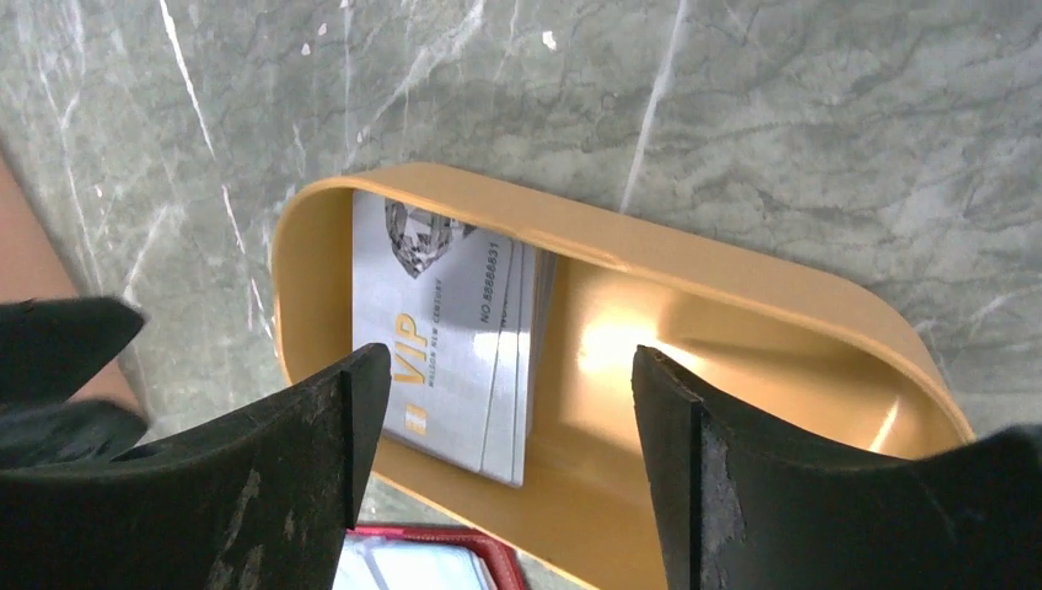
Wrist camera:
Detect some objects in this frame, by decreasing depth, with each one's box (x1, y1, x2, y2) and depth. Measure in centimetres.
red tray: [348, 525, 530, 590]; 23.1 cm
orange plastic container: [272, 163, 973, 590]; 14.3 cm

